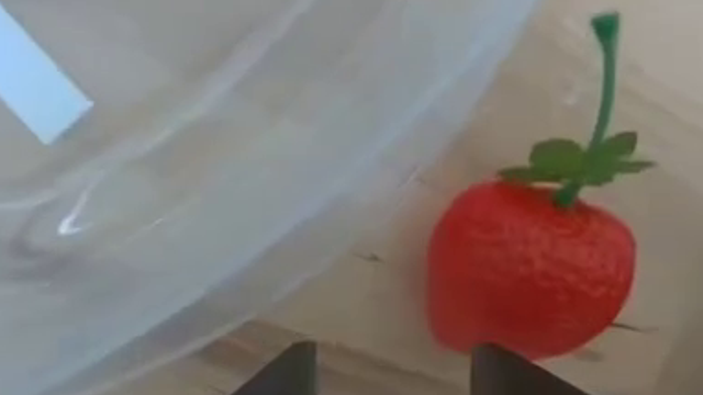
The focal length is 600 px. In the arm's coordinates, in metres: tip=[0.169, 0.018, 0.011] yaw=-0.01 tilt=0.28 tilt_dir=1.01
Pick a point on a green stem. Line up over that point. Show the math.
Green stem: pixel (608, 87)
Spot straight below the gripper: (374, 324)
Offset right in the image ≈ 0.055 m
Offset up in the image ≈ 0.055 m
Image right, in the arm's axes = (cos(yaw), sin(yaw)) = (cos(-0.01), sin(-0.01)) = (1.000, -0.010)
Image up, in the arm's axes = (-sin(yaw), cos(yaw)) = (0.010, 1.000)
Move = offset right × image right + offset up × image up = 0.055 × (1.000, -0.010) + 0.055 × (0.010, 1.000) = (0.056, 0.054) m
New position = tip + move = (0.169, 0.018) + (0.056, 0.054) = (0.225, 0.072) m
Length of the move = √(0.056² + 0.054²) = 0.078 m
Lined up already (within 0.02 m)? 0.078 ≥ 0.02, so no
